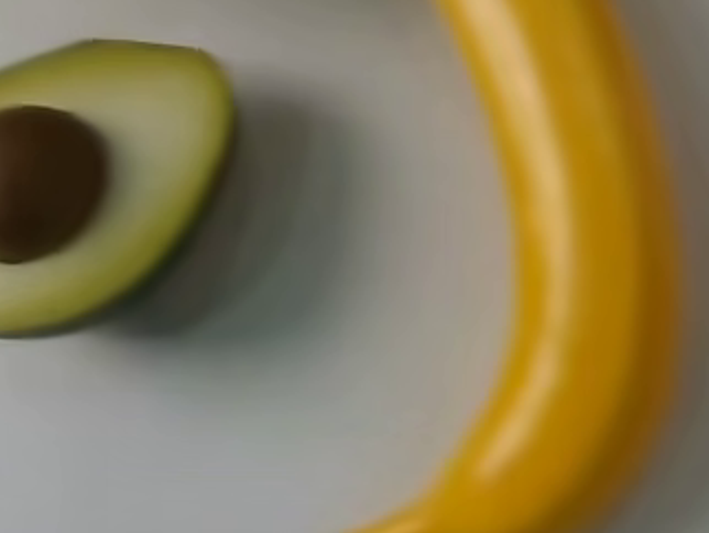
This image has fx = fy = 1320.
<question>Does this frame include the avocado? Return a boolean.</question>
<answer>True</answer>
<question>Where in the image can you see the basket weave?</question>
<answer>Basket weave not visible</answer>
